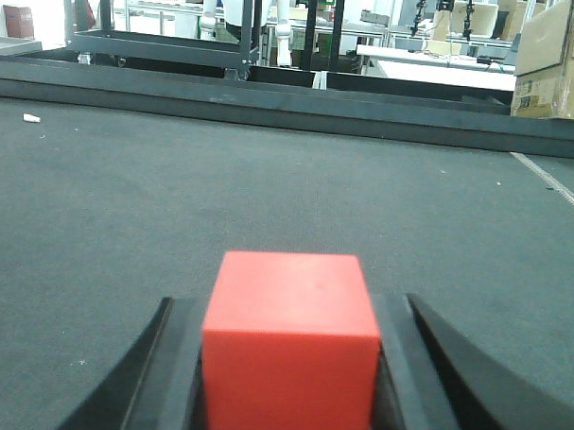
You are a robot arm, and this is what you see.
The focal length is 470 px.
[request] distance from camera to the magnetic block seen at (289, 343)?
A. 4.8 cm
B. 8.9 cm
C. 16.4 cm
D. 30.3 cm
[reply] B
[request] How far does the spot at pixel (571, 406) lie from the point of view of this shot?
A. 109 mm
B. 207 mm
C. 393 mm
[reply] C
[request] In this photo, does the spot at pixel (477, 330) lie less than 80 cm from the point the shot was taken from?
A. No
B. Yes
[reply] B
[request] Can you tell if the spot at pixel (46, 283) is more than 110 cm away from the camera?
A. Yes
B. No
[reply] B
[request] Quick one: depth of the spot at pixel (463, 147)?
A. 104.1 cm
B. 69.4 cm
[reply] A
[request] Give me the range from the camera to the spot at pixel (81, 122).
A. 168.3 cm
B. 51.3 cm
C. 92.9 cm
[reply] C
